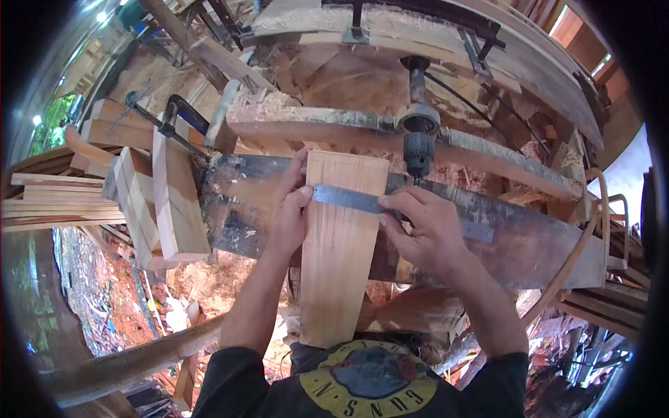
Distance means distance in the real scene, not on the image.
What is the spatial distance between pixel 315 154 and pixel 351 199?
0.267 ft

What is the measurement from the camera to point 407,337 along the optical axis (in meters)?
0.438

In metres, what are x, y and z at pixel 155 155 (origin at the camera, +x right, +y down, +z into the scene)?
(-0.414, -0.153, 0.364)

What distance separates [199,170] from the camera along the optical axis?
1.552ft

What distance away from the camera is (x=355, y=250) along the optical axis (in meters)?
0.329

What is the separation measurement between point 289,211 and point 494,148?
1.686 feet

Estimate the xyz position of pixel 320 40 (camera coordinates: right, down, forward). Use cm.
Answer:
(-2.4, -46.2, 40.7)

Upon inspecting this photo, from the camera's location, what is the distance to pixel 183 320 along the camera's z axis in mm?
1154

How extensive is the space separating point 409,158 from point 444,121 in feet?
2.951

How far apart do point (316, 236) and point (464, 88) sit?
1.704m

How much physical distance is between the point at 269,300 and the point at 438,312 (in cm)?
41.1

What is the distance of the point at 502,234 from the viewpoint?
39.0 centimetres

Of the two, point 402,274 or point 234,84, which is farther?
point 234,84

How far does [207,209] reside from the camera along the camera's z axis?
45.4 centimetres

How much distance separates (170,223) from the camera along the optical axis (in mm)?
333

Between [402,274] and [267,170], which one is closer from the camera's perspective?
[402,274]

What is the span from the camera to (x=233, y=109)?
461 millimetres

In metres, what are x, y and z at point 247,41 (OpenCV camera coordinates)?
(-0.255, -0.550, 0.449)

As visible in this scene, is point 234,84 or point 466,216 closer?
point 466,216

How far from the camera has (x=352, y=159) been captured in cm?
28.7

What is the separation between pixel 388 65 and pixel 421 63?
1.330 feet
